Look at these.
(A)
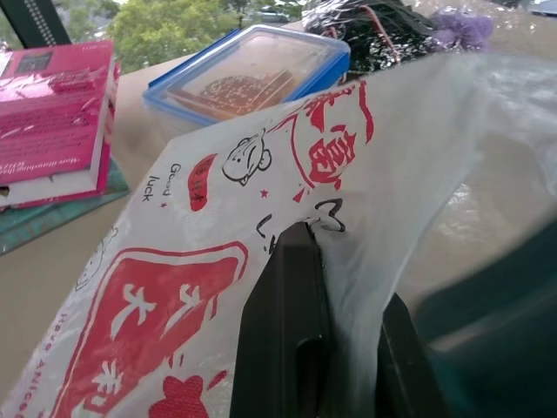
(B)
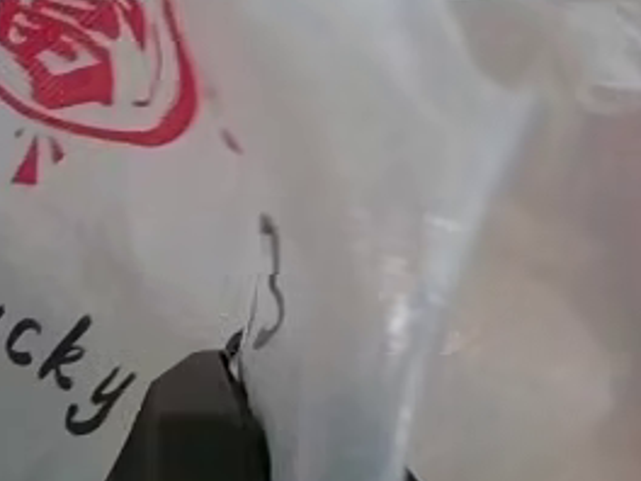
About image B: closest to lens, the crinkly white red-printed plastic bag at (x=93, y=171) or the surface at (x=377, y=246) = The surface at (x=377, y=246).
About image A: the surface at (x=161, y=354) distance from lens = 12 cm.
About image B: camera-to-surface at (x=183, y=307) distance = 11 cm.
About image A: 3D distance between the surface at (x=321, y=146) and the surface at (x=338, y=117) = 1 cm.
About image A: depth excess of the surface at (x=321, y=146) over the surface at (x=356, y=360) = 5 cm.
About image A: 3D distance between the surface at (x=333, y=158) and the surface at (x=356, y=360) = 6 cm.
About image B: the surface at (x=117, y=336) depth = 11 cm.
